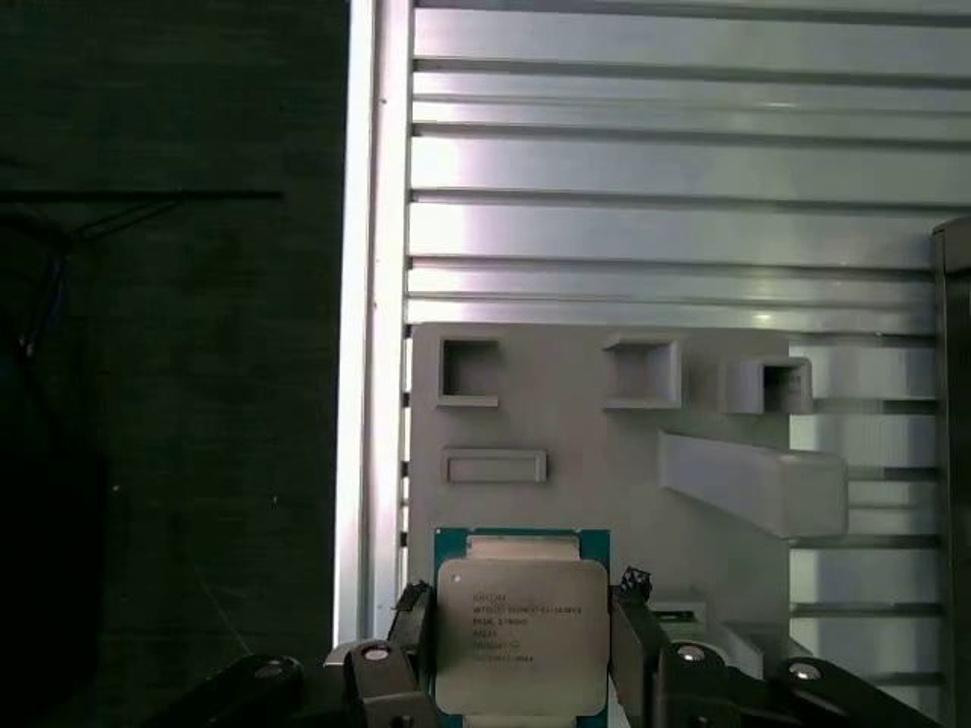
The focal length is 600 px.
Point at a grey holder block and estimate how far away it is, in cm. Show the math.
Location: (786, 492)
Edge pixels: (747, 521), (757, 445)
Apparent size = √((757 − 747)² + (521 − 445)²) = 77 px
Real size ≈ 2.8 cm
Depth = focal length × real size / apparent size = 600 × 2.8 / 77 = 21.8 cm
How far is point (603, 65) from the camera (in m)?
0.359
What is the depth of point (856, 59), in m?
0.362
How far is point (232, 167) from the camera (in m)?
1.197
